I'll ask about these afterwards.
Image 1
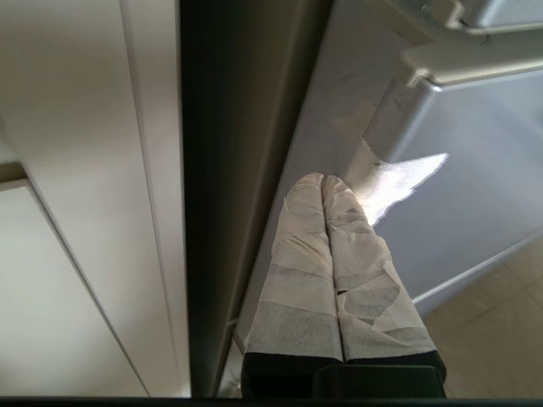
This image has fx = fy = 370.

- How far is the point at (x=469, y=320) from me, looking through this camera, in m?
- 1.32 m
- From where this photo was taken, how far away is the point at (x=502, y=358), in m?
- 1.25 m
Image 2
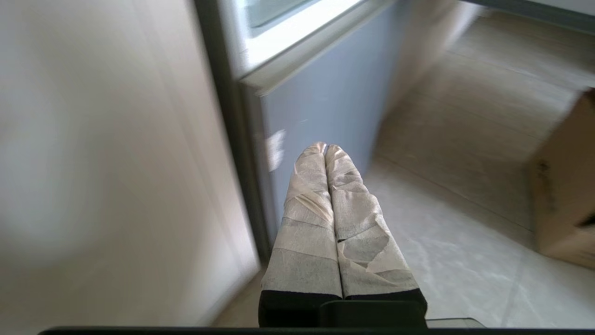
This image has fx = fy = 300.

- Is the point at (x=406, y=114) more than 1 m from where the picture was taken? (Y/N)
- Y
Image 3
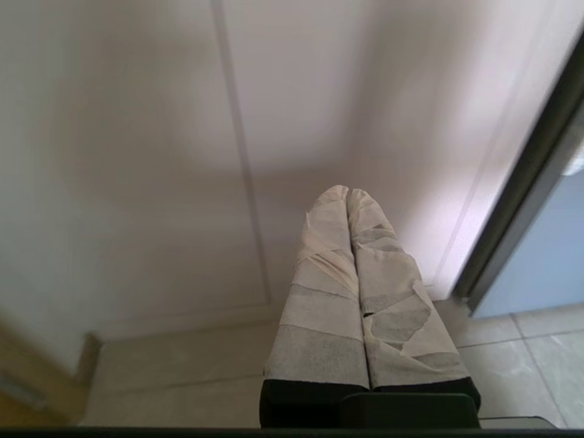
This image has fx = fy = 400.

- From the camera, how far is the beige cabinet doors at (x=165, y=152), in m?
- 0.65 m
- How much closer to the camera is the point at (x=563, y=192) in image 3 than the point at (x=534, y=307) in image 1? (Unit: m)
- 0.68 m
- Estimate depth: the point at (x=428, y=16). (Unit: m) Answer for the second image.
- 1.21 m
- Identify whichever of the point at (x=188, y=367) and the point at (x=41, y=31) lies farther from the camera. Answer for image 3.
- The point at (x=188, y=367)
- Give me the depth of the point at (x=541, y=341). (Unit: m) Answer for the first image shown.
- 1.31 m
